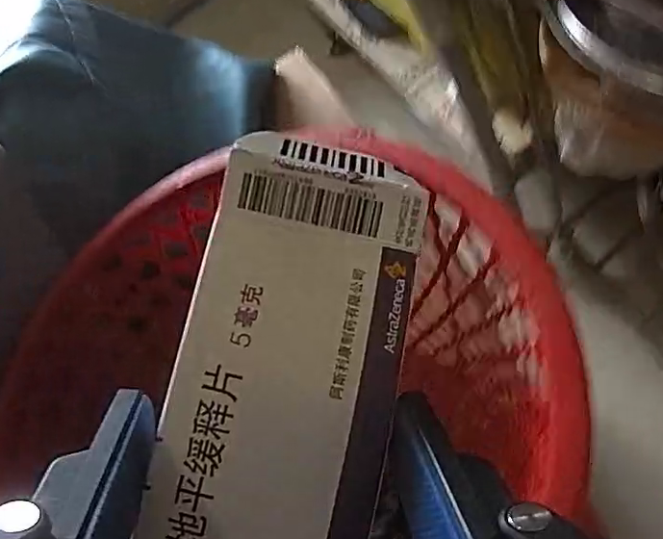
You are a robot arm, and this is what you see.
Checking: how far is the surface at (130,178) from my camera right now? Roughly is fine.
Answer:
Looks like 13in.
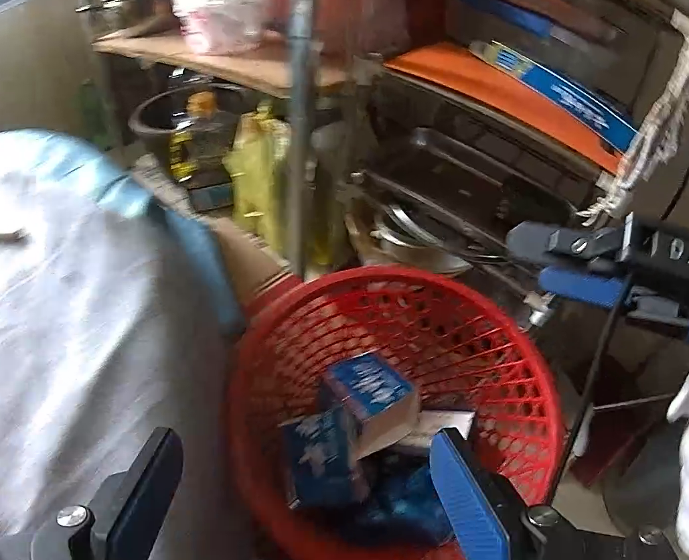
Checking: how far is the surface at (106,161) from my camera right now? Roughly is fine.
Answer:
Looks like 13in.
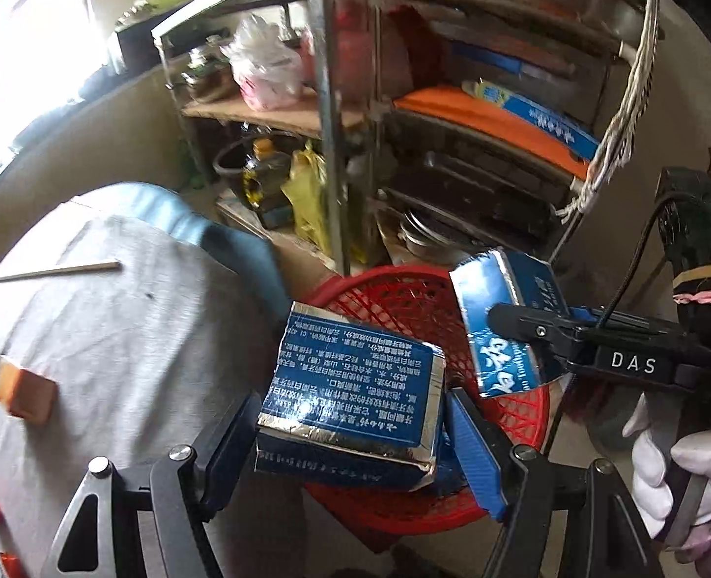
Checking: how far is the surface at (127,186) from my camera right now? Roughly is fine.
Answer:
Looks like 14in.
